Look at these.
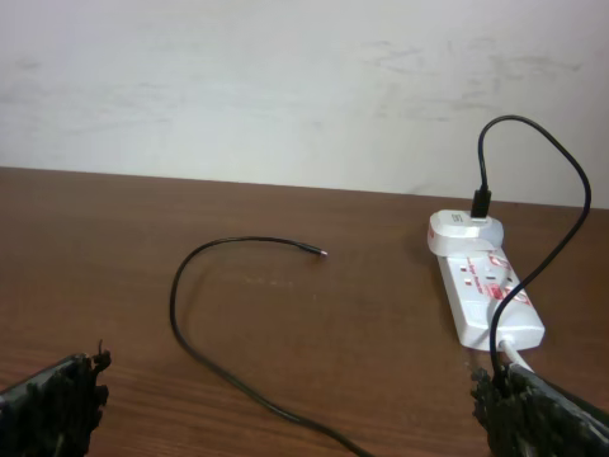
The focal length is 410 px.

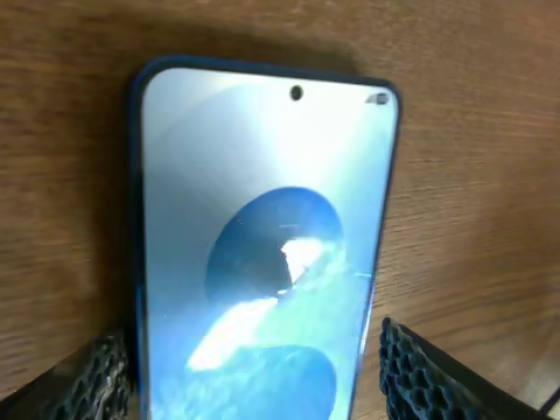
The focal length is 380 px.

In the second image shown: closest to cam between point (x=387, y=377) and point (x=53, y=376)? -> point (x=53, y=376)
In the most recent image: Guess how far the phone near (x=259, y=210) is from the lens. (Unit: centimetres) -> 8.2cm
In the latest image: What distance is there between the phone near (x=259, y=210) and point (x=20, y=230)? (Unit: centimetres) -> 5.2cm
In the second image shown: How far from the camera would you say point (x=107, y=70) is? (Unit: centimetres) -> 7.9cm
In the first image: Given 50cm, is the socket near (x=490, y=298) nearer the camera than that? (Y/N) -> Y
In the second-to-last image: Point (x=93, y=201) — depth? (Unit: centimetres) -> 60.8cm
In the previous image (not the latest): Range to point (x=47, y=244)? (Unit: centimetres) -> 49.9cm
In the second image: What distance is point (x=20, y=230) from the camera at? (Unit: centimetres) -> 7.9cm
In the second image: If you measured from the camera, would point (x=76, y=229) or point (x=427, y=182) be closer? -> point (x=76, y=229)
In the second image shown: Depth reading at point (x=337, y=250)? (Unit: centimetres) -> 9.5cm
